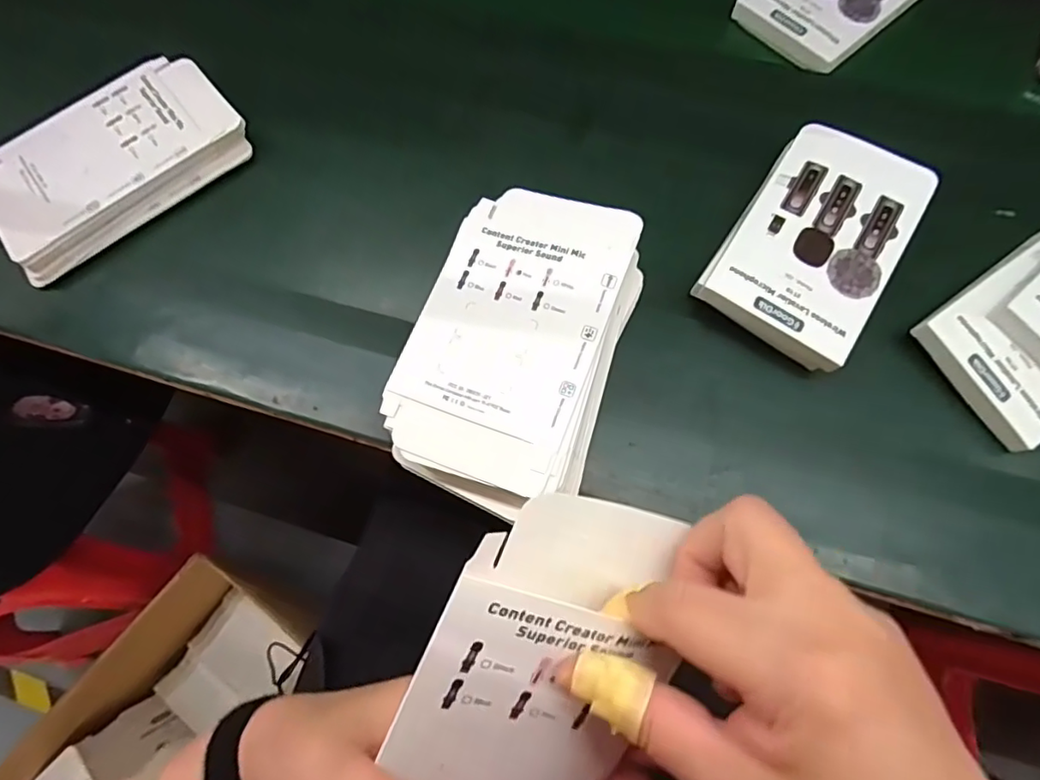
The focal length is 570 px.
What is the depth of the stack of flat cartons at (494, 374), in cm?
37.8
